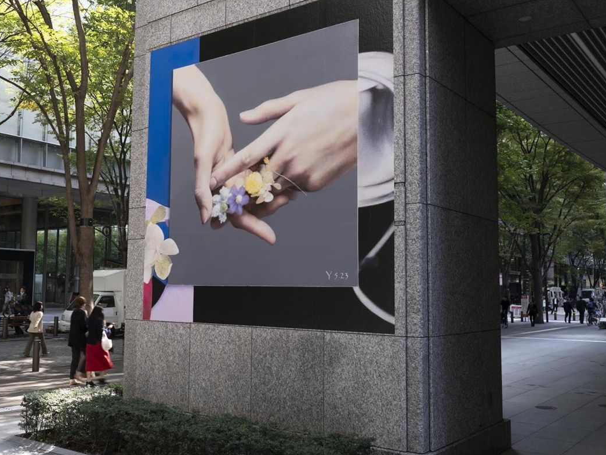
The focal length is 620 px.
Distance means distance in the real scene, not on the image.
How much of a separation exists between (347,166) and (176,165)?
2.71m

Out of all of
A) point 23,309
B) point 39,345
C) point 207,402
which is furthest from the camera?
point 23,309

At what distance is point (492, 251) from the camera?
8.25 m

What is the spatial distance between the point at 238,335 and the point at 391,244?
2.31 meters

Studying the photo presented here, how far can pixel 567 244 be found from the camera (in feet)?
143

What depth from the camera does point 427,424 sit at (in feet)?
21.2

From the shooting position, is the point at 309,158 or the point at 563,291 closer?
the point at 309,158

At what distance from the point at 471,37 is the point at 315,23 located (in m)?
2.00

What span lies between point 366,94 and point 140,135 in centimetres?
378

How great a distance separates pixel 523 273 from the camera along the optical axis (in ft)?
151

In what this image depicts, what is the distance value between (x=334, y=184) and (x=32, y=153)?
3360 cm

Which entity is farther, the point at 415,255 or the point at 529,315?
the point at 529,315

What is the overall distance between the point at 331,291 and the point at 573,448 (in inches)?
153

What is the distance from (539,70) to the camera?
502 inches

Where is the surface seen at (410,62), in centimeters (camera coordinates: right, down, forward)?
(115, -177, 687)

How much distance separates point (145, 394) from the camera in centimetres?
858

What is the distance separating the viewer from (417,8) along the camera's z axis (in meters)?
6.92

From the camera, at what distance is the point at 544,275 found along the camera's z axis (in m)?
40.9

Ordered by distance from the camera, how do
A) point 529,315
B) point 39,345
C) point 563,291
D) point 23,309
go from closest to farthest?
1. point 39,345
2. point 23,309
3. point 529,315
4. point 563,291

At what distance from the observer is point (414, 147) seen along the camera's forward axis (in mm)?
6720

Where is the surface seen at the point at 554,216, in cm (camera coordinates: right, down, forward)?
(1284, -58, 3354)

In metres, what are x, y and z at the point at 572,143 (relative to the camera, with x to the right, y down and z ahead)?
(8.15, -2.57, 19.95)

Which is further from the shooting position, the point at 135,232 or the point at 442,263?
the point at 135,232
